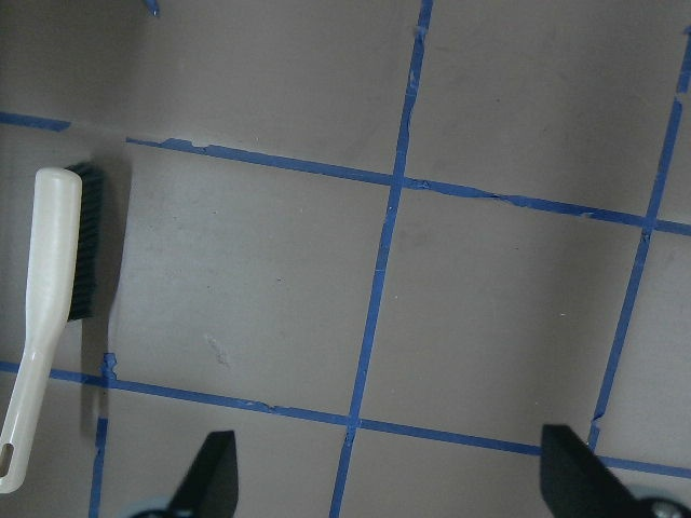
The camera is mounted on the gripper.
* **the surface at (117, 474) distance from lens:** 51.1 centimetres.
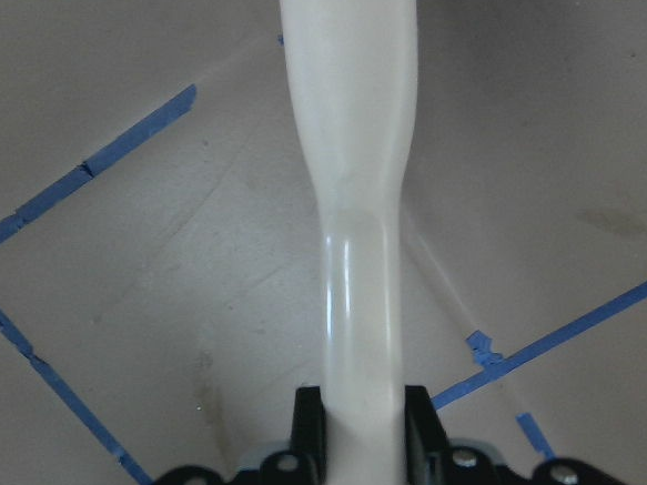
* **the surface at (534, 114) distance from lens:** 28.5 centimetres.
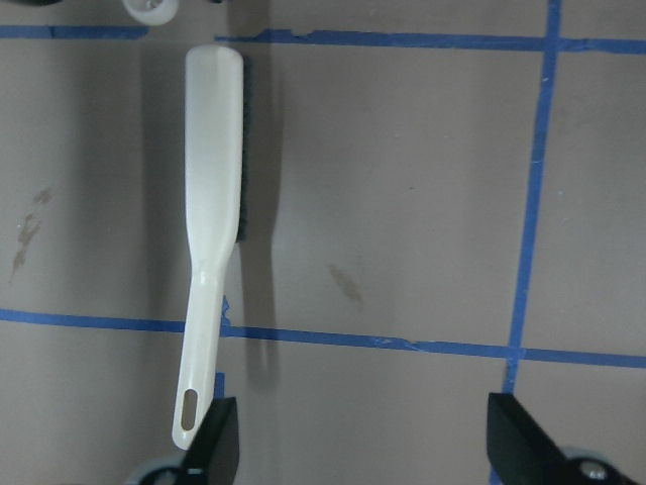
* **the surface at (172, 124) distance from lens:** 36.8 centimetres.
